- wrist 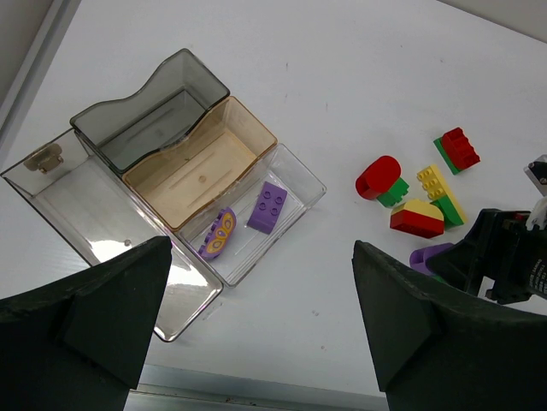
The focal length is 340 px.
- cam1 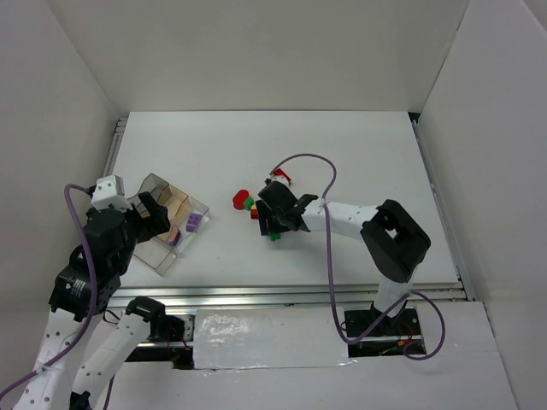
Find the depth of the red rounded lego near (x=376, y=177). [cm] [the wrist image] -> Approximately 45.2 centimeters.
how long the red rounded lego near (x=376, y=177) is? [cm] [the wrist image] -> Approximately 7.1 centimeters.
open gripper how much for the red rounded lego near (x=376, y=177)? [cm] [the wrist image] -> Approximately 4.1 centimeters.
